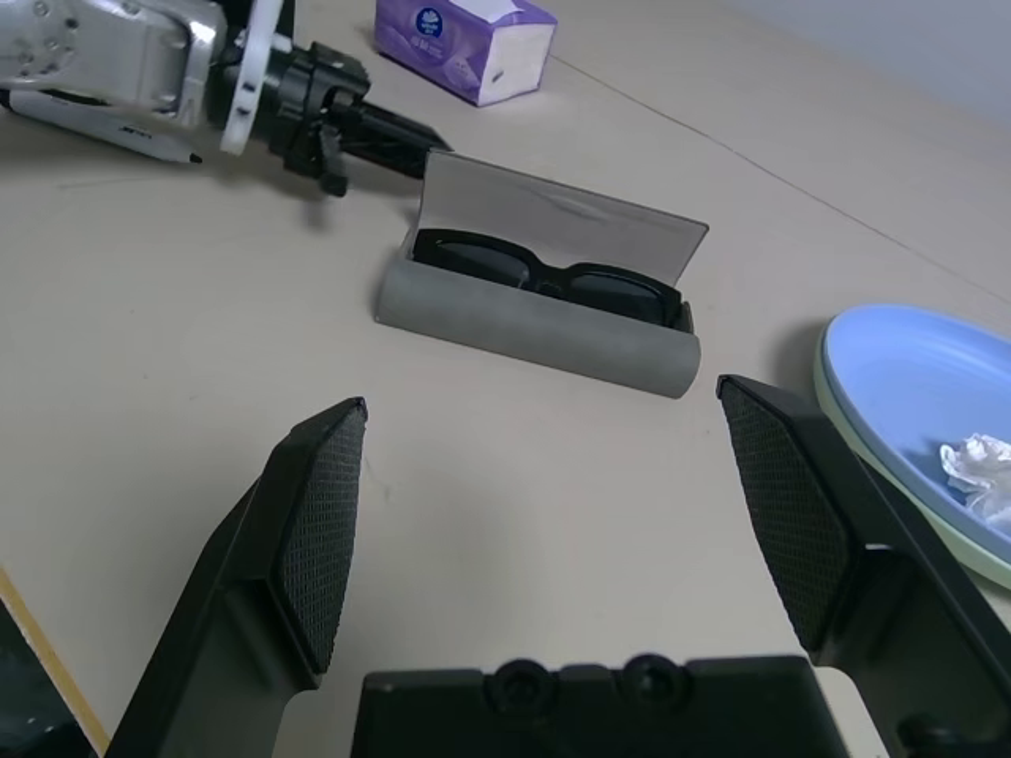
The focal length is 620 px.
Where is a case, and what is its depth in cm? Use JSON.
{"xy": [537, 326], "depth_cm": 29.2}
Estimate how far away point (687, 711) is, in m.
0.058
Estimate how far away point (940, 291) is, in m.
0.477
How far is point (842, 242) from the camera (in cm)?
49.7
